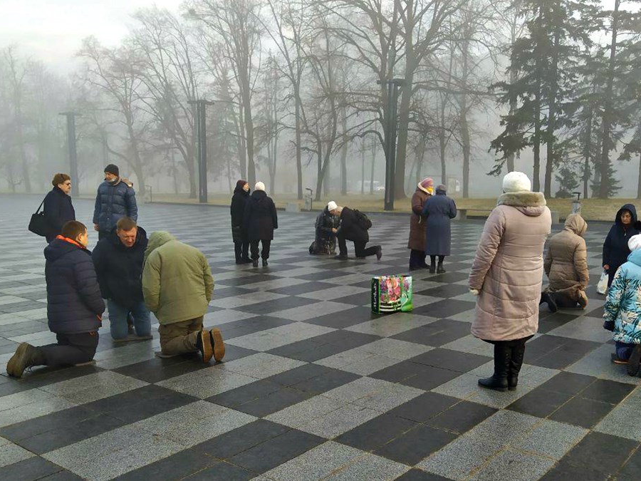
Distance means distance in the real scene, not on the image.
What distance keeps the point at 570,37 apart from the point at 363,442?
33966mm

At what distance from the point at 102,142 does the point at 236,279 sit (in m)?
48.2

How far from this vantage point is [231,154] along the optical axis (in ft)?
192

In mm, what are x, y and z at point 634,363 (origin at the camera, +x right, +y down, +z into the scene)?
(2891, 1126, 5143)

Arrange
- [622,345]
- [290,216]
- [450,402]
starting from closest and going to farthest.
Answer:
1. [450,402]
2. [622,345]
3. [290,216]

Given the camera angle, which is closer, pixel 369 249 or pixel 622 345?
pixel 622 345

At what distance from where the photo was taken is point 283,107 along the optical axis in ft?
165

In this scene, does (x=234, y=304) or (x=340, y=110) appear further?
(x=340, y=110)

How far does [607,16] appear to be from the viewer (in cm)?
3355

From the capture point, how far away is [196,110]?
43.2 meters

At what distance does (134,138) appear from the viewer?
2120 inches

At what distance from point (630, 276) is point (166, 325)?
450cm

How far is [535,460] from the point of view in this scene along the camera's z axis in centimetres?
360

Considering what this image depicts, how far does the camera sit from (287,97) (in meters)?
37.0

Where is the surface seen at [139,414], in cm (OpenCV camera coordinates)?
(-139, 134, 447)

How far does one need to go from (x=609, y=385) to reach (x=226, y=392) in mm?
3348

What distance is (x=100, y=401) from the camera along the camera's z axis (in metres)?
4.74

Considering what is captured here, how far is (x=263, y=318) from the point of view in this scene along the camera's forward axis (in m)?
7.47

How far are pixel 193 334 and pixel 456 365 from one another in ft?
8.58

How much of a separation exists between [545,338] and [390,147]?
22.2m

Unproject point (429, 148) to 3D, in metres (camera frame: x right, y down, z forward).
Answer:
(8.01, -6.77, 41.85)

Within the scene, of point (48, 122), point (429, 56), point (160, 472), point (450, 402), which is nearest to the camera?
point (160, 472)

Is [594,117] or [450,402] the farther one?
[594,117]
